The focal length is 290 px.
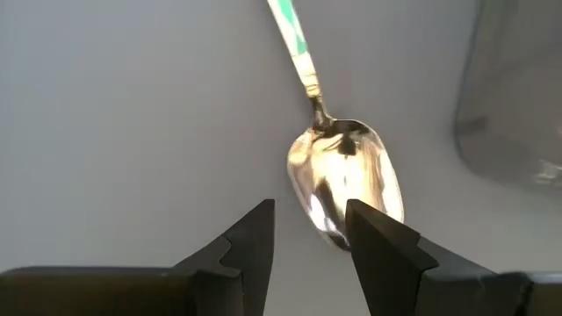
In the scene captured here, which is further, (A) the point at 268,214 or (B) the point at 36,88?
(B) the point at 36,88

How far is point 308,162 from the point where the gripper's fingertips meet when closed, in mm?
19

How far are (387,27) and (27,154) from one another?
161 millimetres

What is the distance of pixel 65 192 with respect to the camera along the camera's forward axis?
115 mm

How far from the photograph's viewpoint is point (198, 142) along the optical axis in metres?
0.119

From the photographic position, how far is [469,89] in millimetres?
125

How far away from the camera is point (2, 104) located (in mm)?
115

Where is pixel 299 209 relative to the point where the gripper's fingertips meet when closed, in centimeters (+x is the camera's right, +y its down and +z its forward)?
(-0.4, 0.1, 1.1)

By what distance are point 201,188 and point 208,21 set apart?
7.1 cm

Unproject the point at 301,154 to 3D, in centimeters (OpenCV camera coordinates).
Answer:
(0.7, -0.2, 11.6)

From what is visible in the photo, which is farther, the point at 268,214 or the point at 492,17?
the point at 492,17

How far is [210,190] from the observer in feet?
0.389

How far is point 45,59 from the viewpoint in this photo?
11.6 cm

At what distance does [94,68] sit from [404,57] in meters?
0.132

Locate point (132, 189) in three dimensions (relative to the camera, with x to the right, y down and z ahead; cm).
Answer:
(-6.3, 1.2, 11.7)

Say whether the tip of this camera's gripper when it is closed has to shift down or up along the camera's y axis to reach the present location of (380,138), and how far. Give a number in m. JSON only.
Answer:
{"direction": "up", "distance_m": 0.029}

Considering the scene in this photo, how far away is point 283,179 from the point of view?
0.120m

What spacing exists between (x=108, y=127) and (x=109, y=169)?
1.7 cm

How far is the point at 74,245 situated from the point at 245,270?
0.097 meters

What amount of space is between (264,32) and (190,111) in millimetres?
46

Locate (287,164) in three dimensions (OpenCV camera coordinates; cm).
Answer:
(0.2, 0.2, 12.0)

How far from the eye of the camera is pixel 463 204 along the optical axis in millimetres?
125

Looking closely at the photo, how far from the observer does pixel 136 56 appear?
118 millimetres

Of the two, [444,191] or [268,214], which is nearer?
[268,214]

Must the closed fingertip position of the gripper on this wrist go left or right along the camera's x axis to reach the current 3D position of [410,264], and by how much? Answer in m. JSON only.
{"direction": "right", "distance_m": 0.018}
